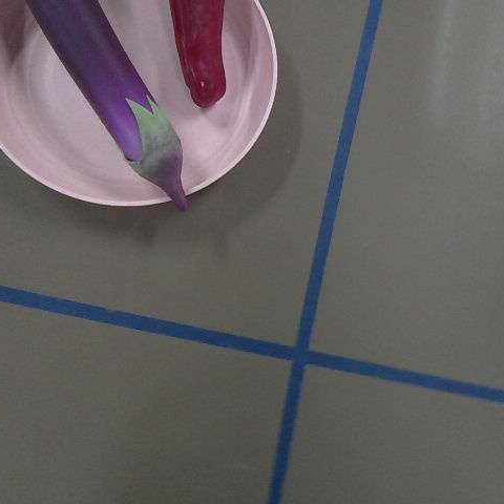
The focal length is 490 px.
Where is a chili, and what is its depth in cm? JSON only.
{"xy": [196, 47], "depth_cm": 32.9}
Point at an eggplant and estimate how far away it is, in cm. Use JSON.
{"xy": [95, 63], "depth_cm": 29.9}
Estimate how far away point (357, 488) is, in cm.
35.0
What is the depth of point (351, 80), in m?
0.38
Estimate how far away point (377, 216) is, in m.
0.37
